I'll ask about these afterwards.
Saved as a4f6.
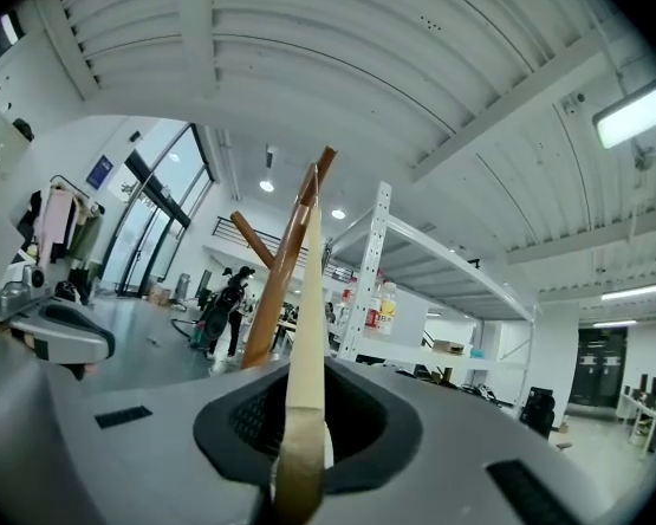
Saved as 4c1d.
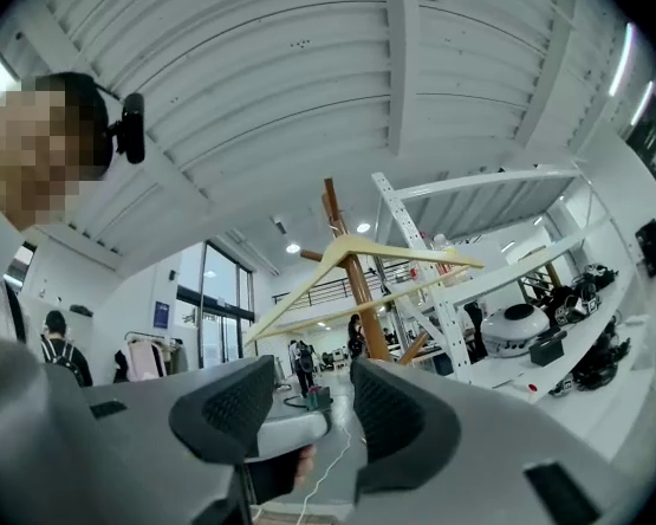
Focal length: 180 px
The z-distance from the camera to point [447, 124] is 1.32 m.
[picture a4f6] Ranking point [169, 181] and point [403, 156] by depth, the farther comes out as point [169, 181].
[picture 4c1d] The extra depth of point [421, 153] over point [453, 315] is 1.13 m.
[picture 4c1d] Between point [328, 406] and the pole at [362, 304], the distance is 3.21 m.
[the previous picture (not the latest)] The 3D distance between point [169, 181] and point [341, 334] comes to 5.24 m.
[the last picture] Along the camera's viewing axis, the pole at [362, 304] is 0.30 m out.
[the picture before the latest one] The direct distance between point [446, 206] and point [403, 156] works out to 0.75 m.
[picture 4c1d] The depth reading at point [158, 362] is 1.59 m.
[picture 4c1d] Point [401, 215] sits 0.63 m from the camera.
